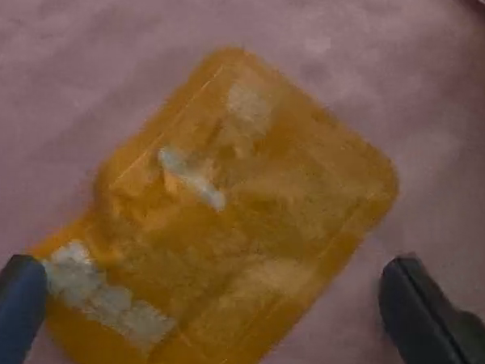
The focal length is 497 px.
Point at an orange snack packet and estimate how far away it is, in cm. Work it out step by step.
Location: (242, 214)
Endpoints: (111, 156), (296, 323)
Span in the image = sqrt((296 - 111)^2 + (323 - 156)^2) = 249 px
Actual span: about 6.5 cm
Distance from the camera = focal length * actual span / span in the image = 497 * 6.5 / 249 = 13.0 cm
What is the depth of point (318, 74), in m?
0.14
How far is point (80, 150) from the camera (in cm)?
13.3
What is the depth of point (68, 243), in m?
0.12
